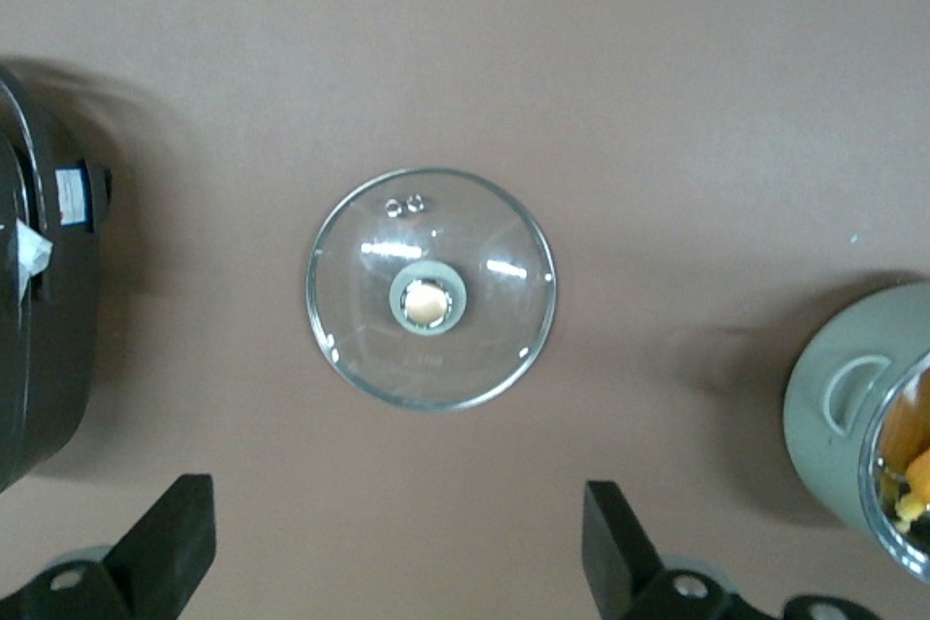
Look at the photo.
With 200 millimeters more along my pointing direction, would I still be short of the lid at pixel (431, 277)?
Yes.

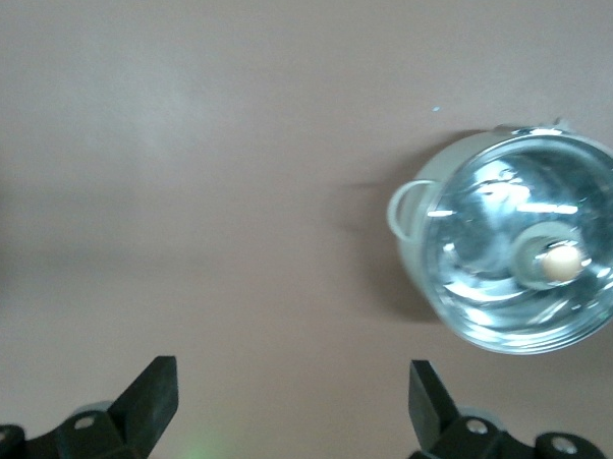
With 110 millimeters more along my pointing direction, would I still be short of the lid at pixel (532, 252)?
Yes.

